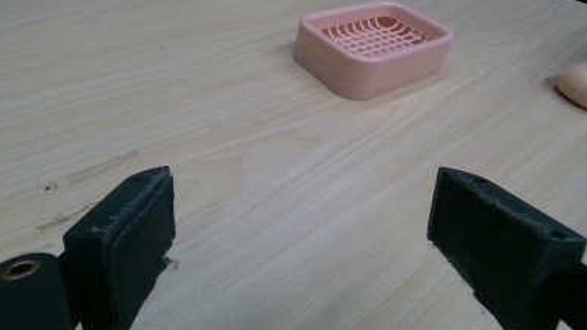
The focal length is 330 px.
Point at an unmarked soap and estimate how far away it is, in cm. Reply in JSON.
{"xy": [577, 83], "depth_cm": 27.8}
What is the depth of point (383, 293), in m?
0.16
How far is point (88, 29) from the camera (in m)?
0.29
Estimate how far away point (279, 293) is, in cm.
15.2
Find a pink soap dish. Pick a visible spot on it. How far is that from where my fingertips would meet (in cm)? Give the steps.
Where the fingertips would meet: at (301, 186), depth ≈ 11.4 cm
Pink soap dish: at (371, 46), depth ≈ 28.7 cm
Forward = object depth - fingertip depth = 28.7 - 11.4 = 17.3 cm
Right of the fingertips ≈ 7.6 cm
Down from the fingertips ≈ -10.9 cm
Straight-line distance = √(forward² + right² + down²) = √(17.3² + 7.6² + (-10.9)²) = 21.8 cm
